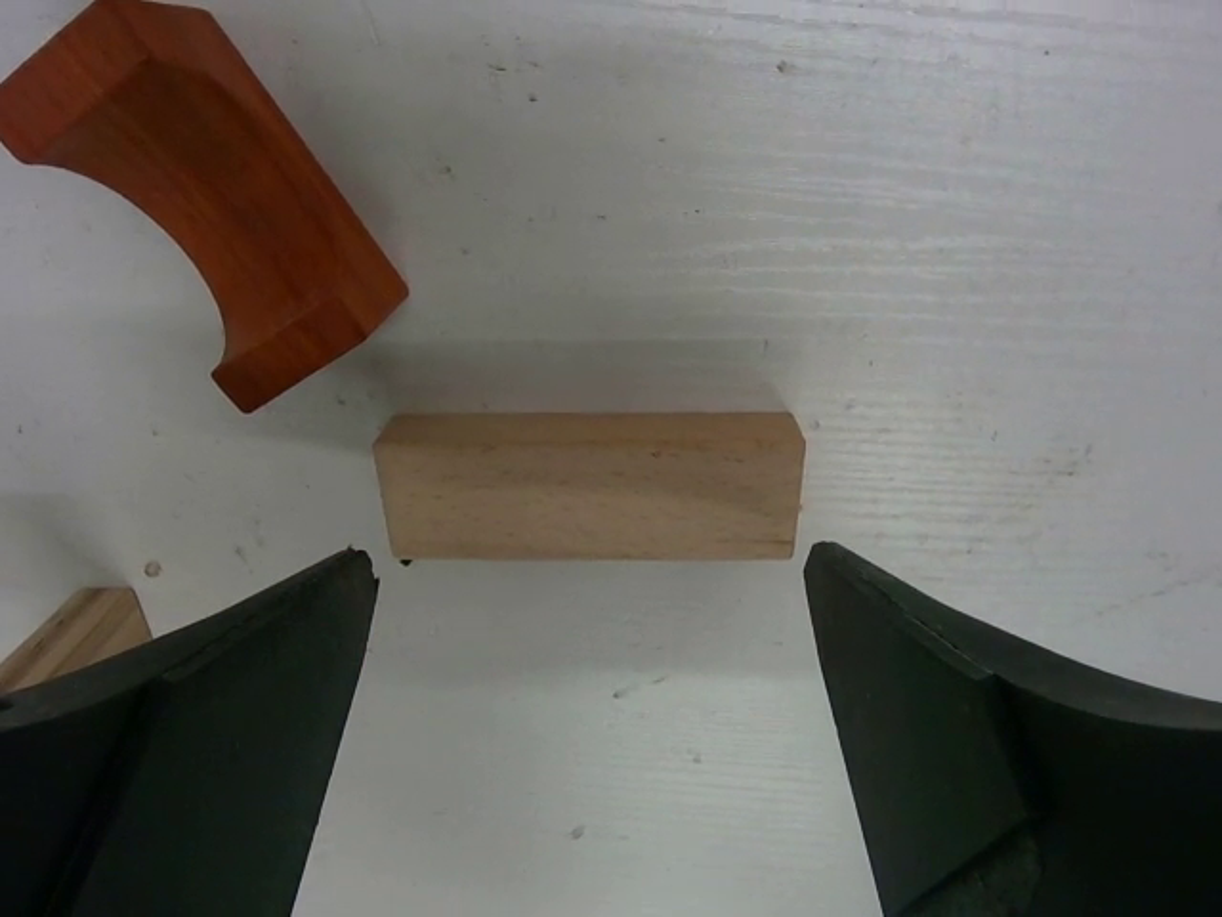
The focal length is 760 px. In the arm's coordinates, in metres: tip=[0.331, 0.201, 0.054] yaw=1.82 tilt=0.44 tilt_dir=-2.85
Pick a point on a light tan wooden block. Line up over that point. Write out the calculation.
Light tan wooden block: at (478, 486)
Where the gripper would land: (592, 522)
Offset right in the image ≈ -0.024 m
Offset up in the image ≈ 0.009 m
Image right, in the arm's axes = (cos(yaw), sin(yaw)) = (cos(1.82), sin(1.82)) = (-0.247, 0.969)
Image up, in the arm's axes = (-sin(yaw), cos(yaw)) = (-0.969, -0.247)
Move = offset right * image right + offset up * image up = -0.024 * (-0.247, 0.969) + 0.009 * (-0.969, -0.247) = (-0.003, -0.025) m
Target = tip + move = (0.331, 0.201) + (-0.003, -0.025) = (0.328, 0.176) m
Distance to move = sqrt((-0.003)^2 + (-0.025)^2) = 0.025 m
Lined up before moving (within 0.02 m)? 0.025 >= 0.02, so no
